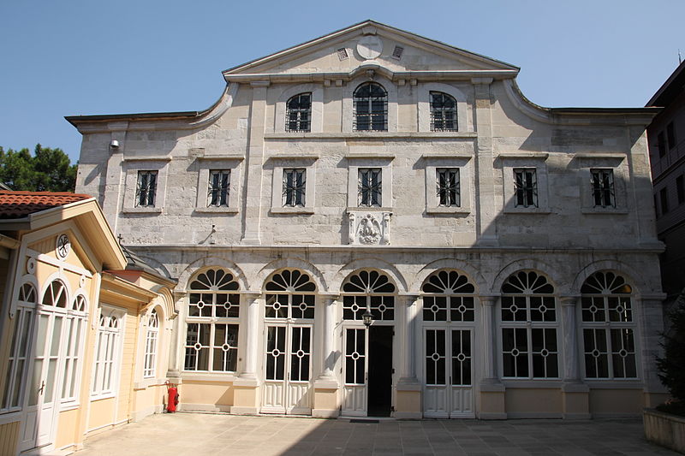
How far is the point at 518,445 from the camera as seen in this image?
426 inches

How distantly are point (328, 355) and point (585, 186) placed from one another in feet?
27.5

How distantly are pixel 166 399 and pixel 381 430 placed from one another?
572cm

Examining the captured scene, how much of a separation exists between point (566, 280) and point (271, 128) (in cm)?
916

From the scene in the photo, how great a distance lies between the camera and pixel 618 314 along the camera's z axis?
14484 mm

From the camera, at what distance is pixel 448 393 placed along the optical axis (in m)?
14.1

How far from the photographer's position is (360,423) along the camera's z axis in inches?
529

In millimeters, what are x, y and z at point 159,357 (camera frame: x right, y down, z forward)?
(-4714, 3334, 14141)

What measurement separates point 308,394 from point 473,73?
1007 cm

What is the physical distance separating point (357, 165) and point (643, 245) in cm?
792

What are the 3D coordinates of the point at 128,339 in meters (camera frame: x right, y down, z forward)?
(-4.80, 2.49, 12.28)

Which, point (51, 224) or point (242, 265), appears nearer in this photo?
point (51, 224)

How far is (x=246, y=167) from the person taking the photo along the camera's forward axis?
15703mm

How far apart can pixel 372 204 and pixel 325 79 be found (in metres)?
4.02

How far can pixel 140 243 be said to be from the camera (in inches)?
607

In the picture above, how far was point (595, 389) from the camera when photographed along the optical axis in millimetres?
13992

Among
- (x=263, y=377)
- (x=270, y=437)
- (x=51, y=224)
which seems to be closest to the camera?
(x=51, y=224)

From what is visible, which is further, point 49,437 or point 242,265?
point 242,265

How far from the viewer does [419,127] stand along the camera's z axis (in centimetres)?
1562

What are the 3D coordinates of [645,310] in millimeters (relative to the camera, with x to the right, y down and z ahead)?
(7861, 2157, 14242)

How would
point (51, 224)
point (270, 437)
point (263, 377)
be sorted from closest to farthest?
point (51, 224), point (270, 437), point (263, 377)

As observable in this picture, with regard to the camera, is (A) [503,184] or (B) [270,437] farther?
(A) [503,184]

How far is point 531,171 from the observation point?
15.3m
